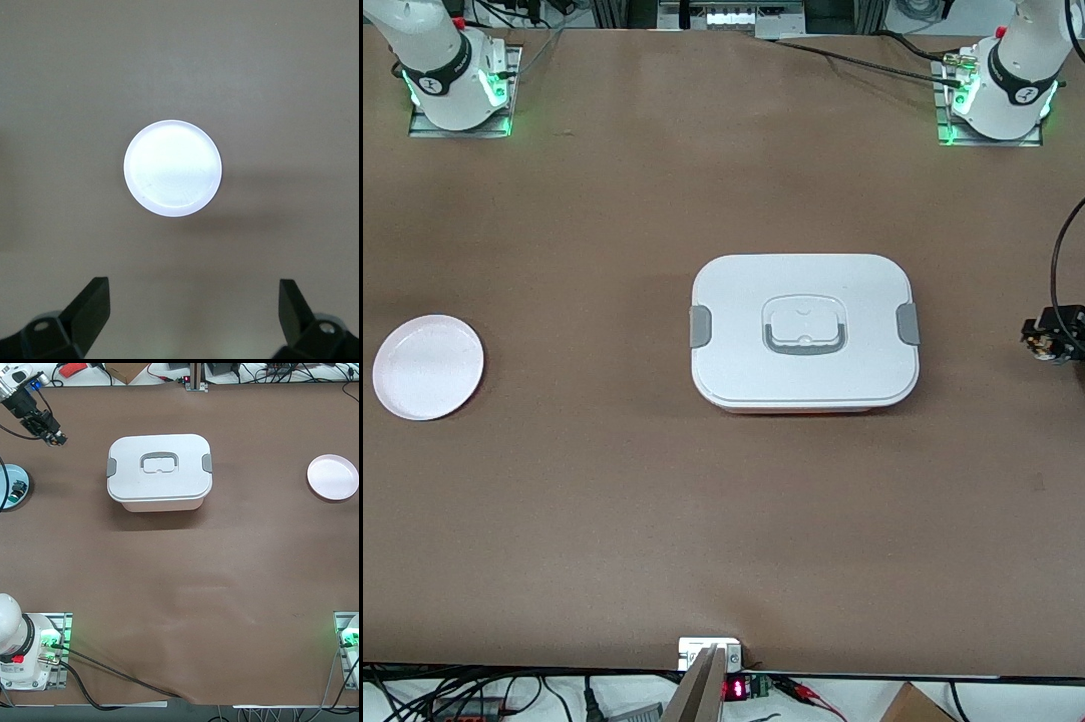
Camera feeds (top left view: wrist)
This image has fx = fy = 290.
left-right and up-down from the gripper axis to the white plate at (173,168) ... 67 mm left; 37 mm up.
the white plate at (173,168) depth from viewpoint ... 551 mm.
